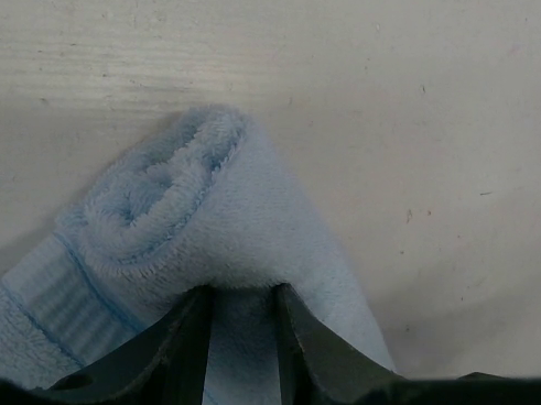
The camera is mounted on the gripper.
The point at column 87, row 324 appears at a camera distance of 14.1cm.
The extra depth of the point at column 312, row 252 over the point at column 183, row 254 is 2.3cm.
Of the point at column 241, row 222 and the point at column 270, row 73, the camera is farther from the point at column 270, row 73.
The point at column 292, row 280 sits 14.8cm from the camera.
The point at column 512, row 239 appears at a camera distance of 28.0cm.
